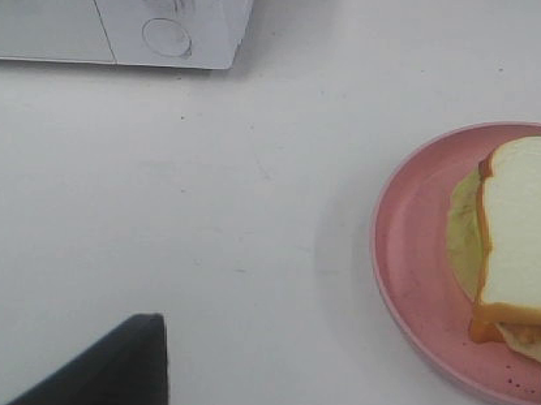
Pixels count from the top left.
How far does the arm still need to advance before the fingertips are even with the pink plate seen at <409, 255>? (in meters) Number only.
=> 0.28
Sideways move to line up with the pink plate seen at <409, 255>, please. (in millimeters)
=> 40 right
